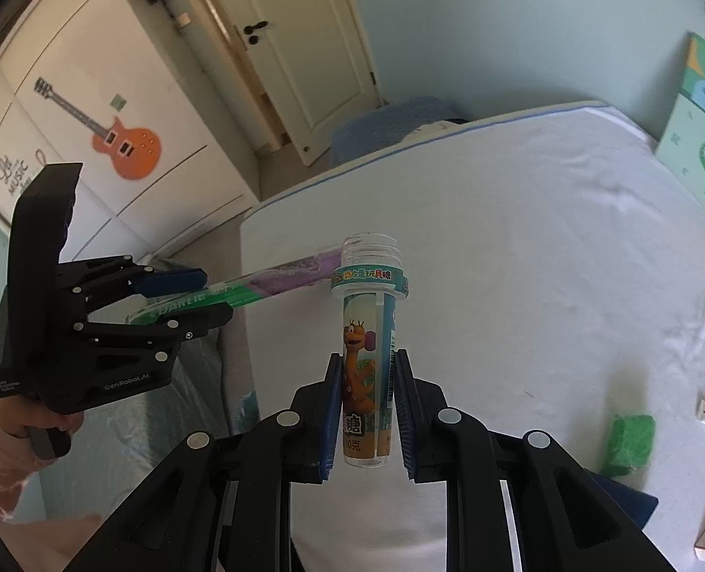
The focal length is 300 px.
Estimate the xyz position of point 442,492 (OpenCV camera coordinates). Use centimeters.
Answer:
(6.3, 14.8, 16.8)

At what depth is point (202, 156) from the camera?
132.6 centimetres

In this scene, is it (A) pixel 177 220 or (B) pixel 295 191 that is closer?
(B) pixel 295 191

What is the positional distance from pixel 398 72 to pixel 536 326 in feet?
5.297

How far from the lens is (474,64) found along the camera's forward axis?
0.677 metres

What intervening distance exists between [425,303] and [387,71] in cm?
174.3

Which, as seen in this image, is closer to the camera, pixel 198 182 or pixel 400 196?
pixel 400 196

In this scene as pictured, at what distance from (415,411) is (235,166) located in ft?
5.513

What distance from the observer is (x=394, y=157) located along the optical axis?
1.172 ft

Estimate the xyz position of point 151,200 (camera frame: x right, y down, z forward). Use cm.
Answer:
(-118.6, -50.3, 140.1)

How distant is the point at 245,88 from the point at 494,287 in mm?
1945

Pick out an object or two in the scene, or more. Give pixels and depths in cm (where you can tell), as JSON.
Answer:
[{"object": "green crumpled wrapper", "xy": [627, 445]}, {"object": "white bed", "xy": [532, 263], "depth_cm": 23.4}, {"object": "clear open-topped candy tube", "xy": [366, 355]}]

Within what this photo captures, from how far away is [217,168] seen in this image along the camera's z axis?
55.65 inches

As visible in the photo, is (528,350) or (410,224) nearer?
(528,350)

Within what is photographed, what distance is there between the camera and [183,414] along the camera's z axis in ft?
2.621

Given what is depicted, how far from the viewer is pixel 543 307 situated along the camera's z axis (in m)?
0.212

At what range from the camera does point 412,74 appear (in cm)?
114.4

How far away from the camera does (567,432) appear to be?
15.8 cm
